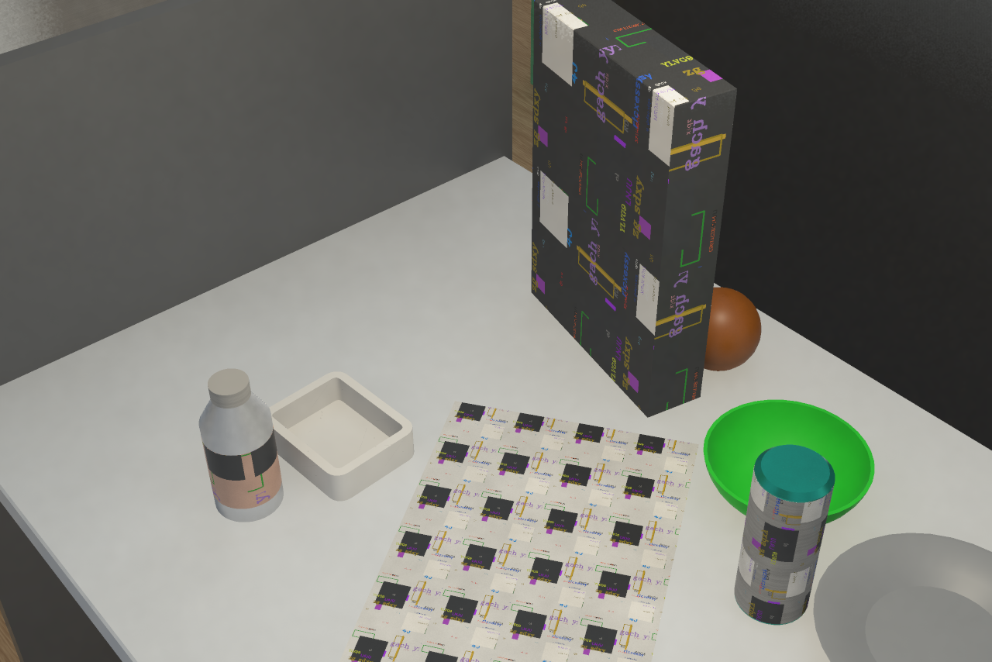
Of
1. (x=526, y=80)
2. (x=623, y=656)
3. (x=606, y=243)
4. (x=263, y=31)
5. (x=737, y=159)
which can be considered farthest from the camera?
(x=526, y=80)

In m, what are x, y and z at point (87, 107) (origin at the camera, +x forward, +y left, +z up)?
(1.063, 0.334, 0.183)

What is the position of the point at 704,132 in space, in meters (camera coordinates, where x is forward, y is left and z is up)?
(0.939, -0.150, 0.144)

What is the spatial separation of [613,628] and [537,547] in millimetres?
92

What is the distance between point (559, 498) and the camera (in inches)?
40.43

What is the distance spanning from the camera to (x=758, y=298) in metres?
1.481

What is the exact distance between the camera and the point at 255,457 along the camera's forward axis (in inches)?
38.32

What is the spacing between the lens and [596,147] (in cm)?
103.1

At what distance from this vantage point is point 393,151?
4.312 ft

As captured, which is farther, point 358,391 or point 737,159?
point 737,159

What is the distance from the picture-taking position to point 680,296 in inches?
40.51

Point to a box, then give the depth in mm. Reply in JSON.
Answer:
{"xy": [627, 194], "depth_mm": 1010}

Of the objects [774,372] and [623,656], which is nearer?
[623,656]

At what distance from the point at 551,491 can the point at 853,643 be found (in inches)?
10.14

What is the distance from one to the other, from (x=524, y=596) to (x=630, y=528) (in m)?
0.106

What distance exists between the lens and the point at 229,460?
3.177 feet

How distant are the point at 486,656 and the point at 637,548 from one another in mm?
150

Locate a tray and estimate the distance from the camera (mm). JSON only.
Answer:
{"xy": [340, 435], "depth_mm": 1081}

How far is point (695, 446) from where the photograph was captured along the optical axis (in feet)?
3.514
